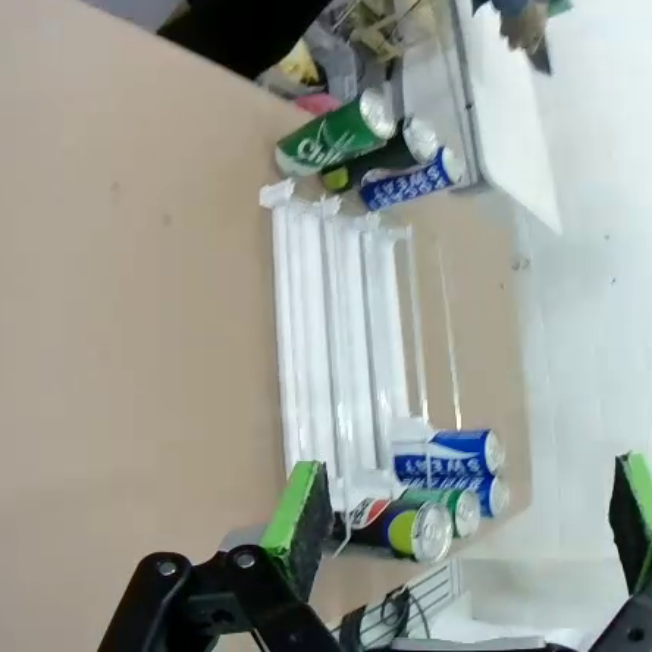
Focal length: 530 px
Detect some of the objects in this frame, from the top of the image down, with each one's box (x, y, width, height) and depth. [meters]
green soda can: [275, 90, 121, 86]; 0.493 m
black soda can: [322, 116, 117, 76]; 0.559 m
blue soda can: [358, 145, 108, 66]; 0.672 m
blue soda can: [392, 429, 113, 50]; 0.569 m
blue soda can: [399, 476, 111, 42]; 0.559 m
green soda can: [399, 488, 83, 49]; 0.500 m

